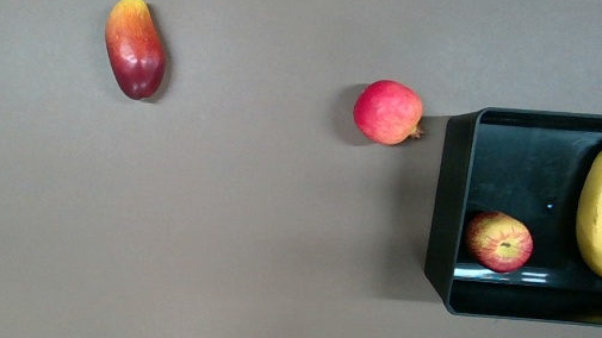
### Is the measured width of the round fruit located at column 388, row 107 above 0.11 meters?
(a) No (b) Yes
a

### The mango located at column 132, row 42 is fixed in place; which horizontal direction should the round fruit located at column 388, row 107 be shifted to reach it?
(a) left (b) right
a

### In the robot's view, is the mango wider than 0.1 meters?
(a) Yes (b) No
b

